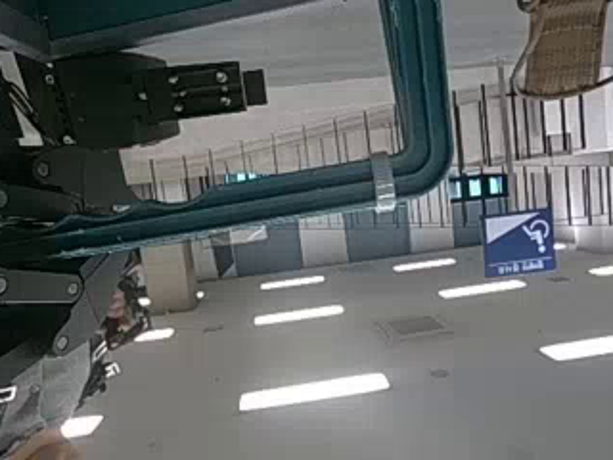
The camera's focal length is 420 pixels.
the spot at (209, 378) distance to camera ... 4.23m.
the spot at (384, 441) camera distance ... 2.86m.
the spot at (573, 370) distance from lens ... 3.32m.
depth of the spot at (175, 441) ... 3.24m.
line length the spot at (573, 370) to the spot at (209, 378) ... 3.31m.
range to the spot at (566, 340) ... 3.84m.
